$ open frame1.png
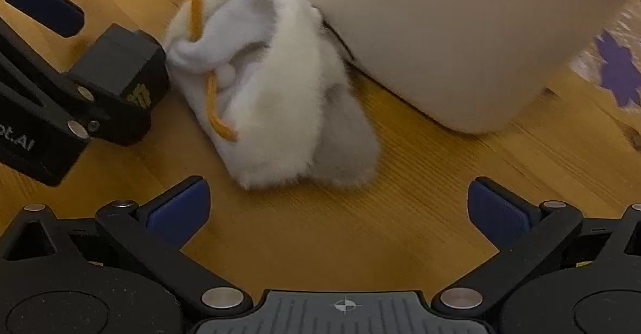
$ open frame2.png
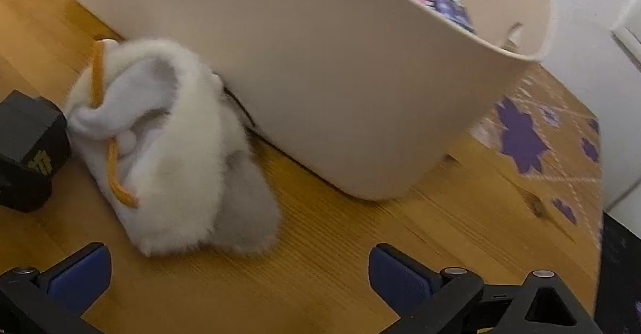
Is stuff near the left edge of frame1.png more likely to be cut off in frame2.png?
Yes.
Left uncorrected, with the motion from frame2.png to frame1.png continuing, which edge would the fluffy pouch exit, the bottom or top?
Top.
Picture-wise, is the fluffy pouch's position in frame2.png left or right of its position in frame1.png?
Left.
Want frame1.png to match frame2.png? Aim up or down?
Up.
